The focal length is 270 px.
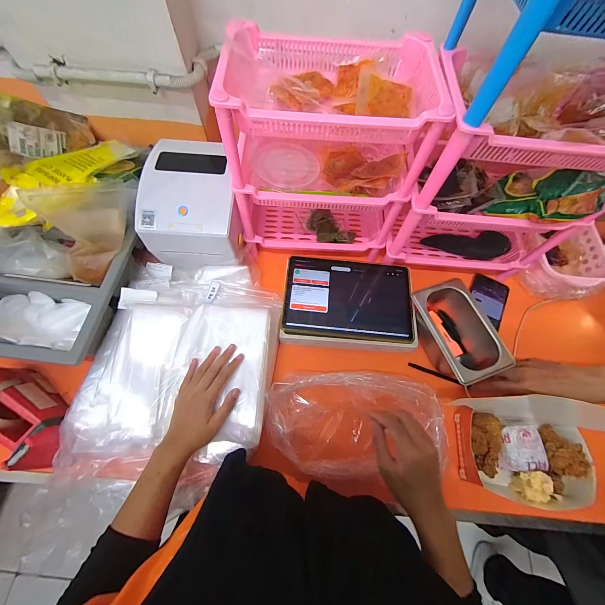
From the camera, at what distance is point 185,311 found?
49.4 cm

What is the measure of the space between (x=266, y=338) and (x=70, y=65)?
63.3cm

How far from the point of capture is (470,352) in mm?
539

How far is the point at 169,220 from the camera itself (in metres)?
0.486

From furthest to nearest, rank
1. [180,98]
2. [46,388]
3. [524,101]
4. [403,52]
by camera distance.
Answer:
[180,98] → [46,388] → [403,52] → [524,101]

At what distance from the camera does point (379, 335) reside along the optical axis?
0.535m

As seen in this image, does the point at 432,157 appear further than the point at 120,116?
No

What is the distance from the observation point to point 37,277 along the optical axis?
0.488 m

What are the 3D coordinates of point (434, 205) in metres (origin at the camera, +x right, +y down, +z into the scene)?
(0.226, -0.165, 0.470)

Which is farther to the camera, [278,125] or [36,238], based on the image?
[36,238]

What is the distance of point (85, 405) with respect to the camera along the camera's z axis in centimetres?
45.4

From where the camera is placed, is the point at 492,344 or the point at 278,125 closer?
the point at 278,125

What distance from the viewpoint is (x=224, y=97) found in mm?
332

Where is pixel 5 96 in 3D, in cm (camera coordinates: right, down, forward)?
(-52.6, -36.6, 48.7)

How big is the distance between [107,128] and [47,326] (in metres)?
0.455

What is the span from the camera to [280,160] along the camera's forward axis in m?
0.531

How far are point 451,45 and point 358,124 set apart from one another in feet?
0.629

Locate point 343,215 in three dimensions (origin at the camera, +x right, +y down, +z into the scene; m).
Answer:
(0.102, -0.215, 0.676)

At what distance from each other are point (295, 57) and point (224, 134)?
200 millimetres

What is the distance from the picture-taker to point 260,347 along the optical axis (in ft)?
1.537

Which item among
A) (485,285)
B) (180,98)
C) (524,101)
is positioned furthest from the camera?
(485,285)

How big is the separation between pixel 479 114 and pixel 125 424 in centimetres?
64.6

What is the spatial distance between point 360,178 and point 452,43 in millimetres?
210
